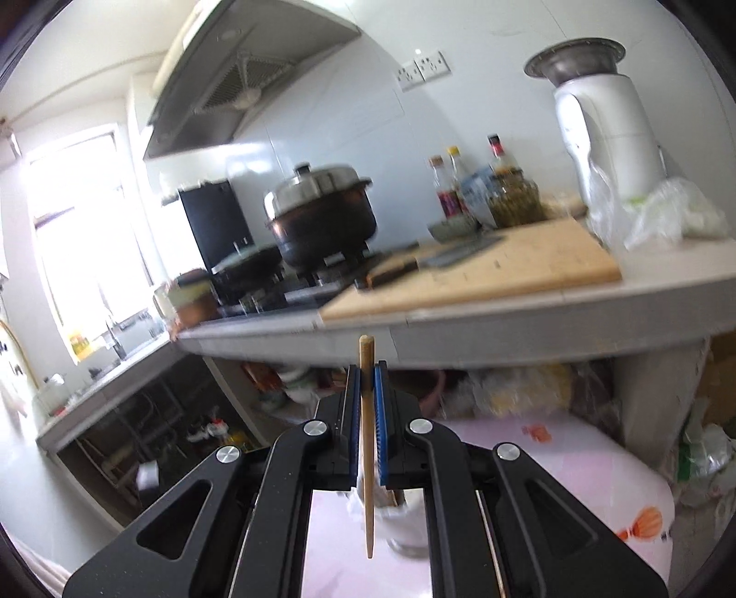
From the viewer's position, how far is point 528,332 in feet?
0.942

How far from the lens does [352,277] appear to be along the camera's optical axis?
670 mm

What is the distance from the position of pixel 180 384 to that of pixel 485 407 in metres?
1.585

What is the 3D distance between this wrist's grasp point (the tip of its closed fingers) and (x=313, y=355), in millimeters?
406

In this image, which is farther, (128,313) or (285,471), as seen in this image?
(128,313)

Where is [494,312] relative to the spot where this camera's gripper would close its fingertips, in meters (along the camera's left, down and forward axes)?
(-0.149, -0.027, 0.173)

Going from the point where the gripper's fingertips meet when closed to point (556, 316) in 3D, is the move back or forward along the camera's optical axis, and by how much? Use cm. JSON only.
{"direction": "forward", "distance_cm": 13.2}

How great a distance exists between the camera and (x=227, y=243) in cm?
124.8

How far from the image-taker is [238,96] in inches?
30.56

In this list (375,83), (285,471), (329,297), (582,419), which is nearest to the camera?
(285,471)

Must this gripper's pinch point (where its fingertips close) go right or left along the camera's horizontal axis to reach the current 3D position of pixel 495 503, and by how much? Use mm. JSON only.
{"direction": "right", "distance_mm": 34}

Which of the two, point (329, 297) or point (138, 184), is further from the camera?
point (138, 184)

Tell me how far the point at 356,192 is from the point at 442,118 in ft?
1.246

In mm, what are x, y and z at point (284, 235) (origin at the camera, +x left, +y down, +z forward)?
(198, -169, 663)

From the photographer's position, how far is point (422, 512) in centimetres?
24.0

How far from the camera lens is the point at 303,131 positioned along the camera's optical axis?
950mm

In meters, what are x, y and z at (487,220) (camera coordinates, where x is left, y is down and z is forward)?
(-0.294, -0.201, 0.612)

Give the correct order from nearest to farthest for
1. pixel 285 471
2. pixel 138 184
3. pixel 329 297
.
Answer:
pixel 285 471, pixel 329 297, pixel 138 184

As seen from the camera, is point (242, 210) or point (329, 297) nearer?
point (329, 297)

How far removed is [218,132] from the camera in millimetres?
1019

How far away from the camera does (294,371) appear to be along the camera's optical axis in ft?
3.218

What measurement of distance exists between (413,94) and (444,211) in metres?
0.394

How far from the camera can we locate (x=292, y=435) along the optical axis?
0.249 feet

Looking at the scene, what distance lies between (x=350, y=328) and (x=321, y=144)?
82.7 centimetres

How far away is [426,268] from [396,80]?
2.244 feet

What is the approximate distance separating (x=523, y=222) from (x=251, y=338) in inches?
26.33

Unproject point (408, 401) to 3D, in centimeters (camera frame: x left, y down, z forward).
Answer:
(-1.6, 3.5, 9.8)
